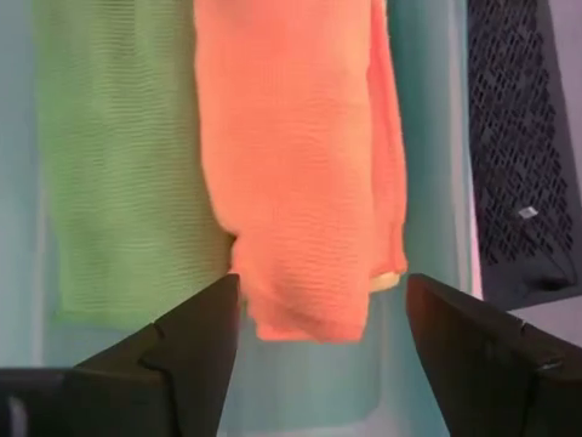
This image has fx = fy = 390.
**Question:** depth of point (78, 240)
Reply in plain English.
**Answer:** Roughly 170 mm from the viewpoint.

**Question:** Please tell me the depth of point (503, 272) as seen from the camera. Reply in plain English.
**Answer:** It's roughly 538 mm from the lens.

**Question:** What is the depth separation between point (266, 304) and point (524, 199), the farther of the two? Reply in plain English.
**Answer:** by 415 mm

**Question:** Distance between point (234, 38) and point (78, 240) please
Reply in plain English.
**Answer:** The distance is about 108 mm.

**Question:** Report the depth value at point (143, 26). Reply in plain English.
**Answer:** Around 156 mm.

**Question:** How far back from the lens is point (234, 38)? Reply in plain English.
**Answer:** About 138 mm from the camera.

